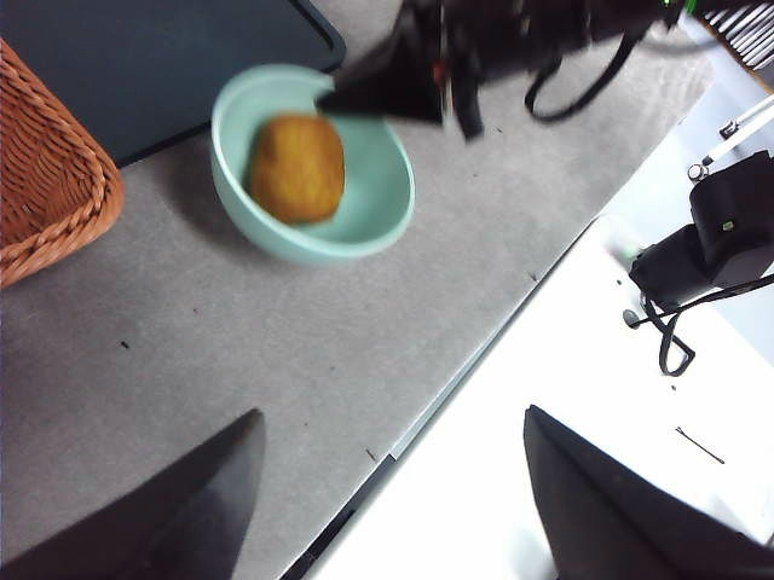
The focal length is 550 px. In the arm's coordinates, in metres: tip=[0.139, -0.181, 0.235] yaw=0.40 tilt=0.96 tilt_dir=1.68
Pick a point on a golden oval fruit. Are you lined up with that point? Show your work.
Golden oval fruit: pixel (296, 168)
Where the gripper would land, going straight down: (245, 541)
Error right in the picture: about -0.009 m (as if seen from straight overhead; perspective puts the point's pixel right of the landing spot)
Error up in the picture: about 0.206 m
Picture right, in the arm's axes = (cos(yaw), sin(yaw)) = (cos(0.40), sin(0.40)) = (0.921, 0.389)
Picture up, in the arm's axes = (-sin(yaw), cos(yaw)) = (-0.389, 0.921)
Move = error right * picture right + error up * picture up = -0.009 * (0.921, 0.389) + 0.206 * (-0.389, 0.921) = (-0.088, 0.186) m
Goal = tip + move = (0.139, -0.181) + (-0.088, 0.186) = (0.051, 0.005) m
Length of the move = sqrt((-0.088)^2 + 0.186^2) = 0.206 m
Lined up (within 0.02 m)? 0.206 >= 0.02, so no
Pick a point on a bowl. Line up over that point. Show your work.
Bowl: pixel (374, 192)
Where the gripper would land, going straight down: (245, 541)
Error right in the picture: about 0.052 m
Error up in the picture: about 0.226 m
Picture right, in the arm's axes = (cos(yaw), sin(yaw)) = (cos(0.40), sin(0.40)) = (0.921, 0.389)
Picture up, in the arm's axes = (-sin(yaw), cos(yaw)) = (-0.389, 0.921)
Move = error right * picture right + error up * picture up = 0.052 * (0.921, 0.389) + 0.226 * (-0.389, 0.921) = (-0.040, 0.228) m
Goal = tip + move = (0.139, -0.181) + (-0.040, 0.228) = (0.099, 0.047) m
Length of the move = sqrt((-0.040)^2 + 0.228^2) = 0.231 m
Lined up before moving (within 0.02 m)? 0.231 >= 0.02, so no
